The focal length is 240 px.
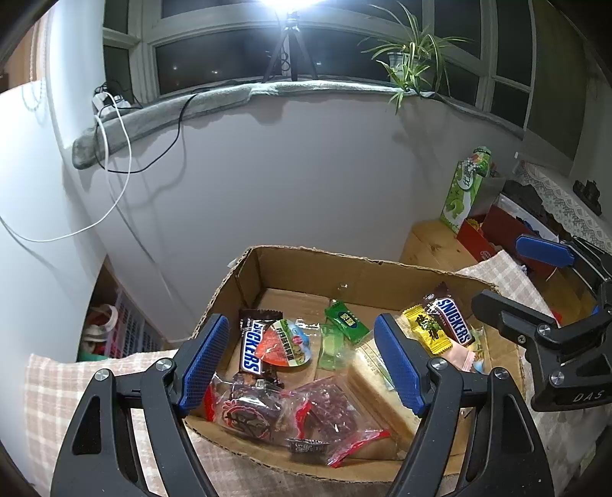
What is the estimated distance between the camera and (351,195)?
594 millimetres

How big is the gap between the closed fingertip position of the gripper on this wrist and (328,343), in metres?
0.089

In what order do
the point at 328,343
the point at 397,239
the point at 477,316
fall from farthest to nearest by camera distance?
1. the point at 397,239
2. the point at 328,343
3. the point at 477,316

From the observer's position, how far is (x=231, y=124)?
400mm

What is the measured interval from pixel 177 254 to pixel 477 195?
907 millimetres

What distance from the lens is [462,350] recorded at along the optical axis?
14.9 cm

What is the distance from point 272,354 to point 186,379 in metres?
0.114

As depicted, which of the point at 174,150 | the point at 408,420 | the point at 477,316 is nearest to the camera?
the point at 477,316

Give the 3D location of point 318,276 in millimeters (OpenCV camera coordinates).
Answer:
(16, 21, 225)

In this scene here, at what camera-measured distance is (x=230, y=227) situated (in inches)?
21.89

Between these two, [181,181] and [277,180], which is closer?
[181,181]

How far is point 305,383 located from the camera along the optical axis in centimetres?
17.4

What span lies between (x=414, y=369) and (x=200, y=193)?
0.515 meters

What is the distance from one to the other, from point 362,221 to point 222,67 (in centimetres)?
99.8

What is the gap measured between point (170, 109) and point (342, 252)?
606mm

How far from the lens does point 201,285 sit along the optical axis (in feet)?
2.150

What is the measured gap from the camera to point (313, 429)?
0.119 m

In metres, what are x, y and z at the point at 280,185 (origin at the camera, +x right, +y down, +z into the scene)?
(-0.048, -0.156, 0.522)

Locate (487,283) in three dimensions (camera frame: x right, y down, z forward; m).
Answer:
(0.181, 0.029, 0.175)

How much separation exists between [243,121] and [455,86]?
169.0 cm

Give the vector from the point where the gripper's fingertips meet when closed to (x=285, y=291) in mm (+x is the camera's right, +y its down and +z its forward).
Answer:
(-16, 4, 115)

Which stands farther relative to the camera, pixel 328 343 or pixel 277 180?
pixel 277 180

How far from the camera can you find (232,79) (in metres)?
0.888

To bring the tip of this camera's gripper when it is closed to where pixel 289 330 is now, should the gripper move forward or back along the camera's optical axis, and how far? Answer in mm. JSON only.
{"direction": "forward", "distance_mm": 57}

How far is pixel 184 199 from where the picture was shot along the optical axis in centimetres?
47.4

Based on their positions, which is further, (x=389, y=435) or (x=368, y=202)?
(x=368, y=202)

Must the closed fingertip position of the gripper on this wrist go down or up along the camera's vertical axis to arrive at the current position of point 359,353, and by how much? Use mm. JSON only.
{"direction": "down", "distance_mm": 41}
